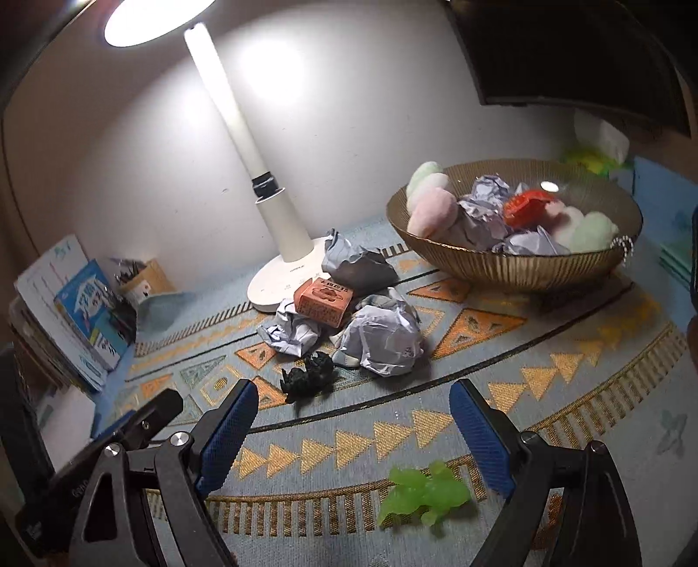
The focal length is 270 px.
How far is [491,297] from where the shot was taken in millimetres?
215

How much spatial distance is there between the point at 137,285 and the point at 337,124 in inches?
16.85

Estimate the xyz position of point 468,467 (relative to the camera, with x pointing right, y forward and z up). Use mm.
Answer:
(66, 121, -89)

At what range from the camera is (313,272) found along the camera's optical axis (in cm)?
32.7

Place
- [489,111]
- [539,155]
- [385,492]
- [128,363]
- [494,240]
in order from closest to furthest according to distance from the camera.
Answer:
[385,492], [494,240], [489,111], [539,155], [128,363]

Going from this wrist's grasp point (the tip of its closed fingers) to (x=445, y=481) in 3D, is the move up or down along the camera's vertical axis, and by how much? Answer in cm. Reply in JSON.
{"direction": "down", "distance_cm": 5.0}

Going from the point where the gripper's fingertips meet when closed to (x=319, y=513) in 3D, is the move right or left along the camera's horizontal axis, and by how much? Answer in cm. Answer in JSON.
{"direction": "left", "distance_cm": 2.0}

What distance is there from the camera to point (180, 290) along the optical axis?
458 mm

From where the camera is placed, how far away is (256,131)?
0.323 m

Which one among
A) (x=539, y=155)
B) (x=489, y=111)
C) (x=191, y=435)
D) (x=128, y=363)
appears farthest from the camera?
(x=128, y=363)

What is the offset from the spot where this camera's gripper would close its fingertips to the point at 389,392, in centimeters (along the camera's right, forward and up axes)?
(2.6, 5.3, -2.3)

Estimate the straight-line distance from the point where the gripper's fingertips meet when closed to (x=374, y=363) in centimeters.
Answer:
5.0

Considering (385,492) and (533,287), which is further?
(533,287)

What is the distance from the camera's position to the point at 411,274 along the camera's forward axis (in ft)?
0.924

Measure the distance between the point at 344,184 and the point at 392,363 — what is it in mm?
316

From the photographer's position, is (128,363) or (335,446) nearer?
(335,446)

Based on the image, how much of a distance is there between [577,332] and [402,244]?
9.54 inches

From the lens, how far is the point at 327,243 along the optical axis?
0.275m

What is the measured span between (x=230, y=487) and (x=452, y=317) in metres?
0.226

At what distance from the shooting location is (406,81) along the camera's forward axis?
0.292m

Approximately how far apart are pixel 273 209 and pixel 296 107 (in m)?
0.169

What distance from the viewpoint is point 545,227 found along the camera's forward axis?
6.85 inches

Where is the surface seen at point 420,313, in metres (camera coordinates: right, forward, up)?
(0.061, 0.232, -0.004)

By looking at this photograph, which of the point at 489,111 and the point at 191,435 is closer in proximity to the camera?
the point at 191,435

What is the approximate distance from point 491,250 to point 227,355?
297mm

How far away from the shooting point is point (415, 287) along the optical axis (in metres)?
0.262

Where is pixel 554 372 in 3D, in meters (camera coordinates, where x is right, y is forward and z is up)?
(0.137, 0.139, -0.043)
